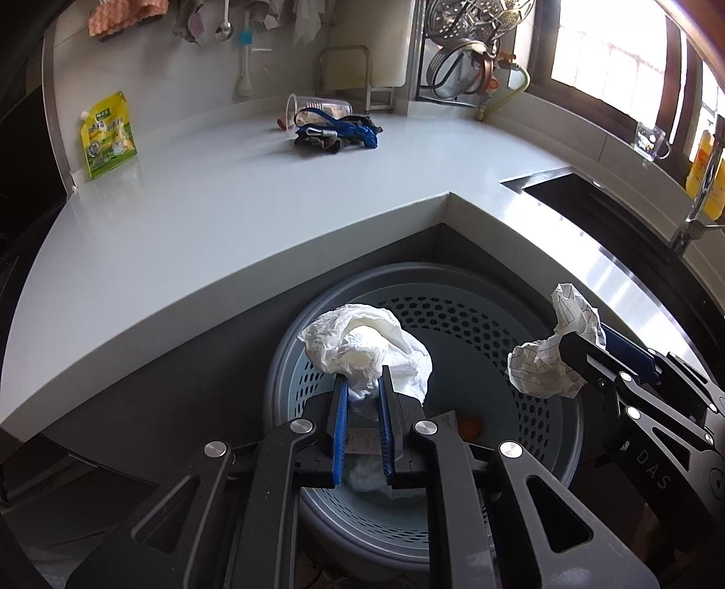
(1) Work out which of the blue strap at (340, 133) and the white L-shaped counter at (226, 217) is closer to the camera. Answer in a sentence.
Solution: In this photo, of the blue strap at (340, 133) and the white L-shaped counter at (226, 217), the one closer to the camera is the white L-shaped counter.
(2) Give me the range from the camera to the crumpled white tissue at (358, 345). Answer in centimeters. Answer in a sentence.
Solution: The image puts the crumpled white tissue at (358, 345) at a depth of 11.8 cm.
(3) How far is the spot at (359, 177) from the round grey perforated bin at (494, 317)? Answer in centimeters. Answer in a sentence.
Solution: Taking depth into account, the spot at (359, 177) and the round grey perforated bin at (494, 317) are 20.2 cm apart.
(4) How far is the round grey perforated bin at (494, 317) from me, looking through this camera? Answer in centimeters. Answer in a sentence.
Solution: Measured from the camera, the round grey perforated bin at (494, 317) is 27.3 cm away.
(5) is the spot at (535, 282) behind the spot at (347, 80) depth-wise
Solution: no
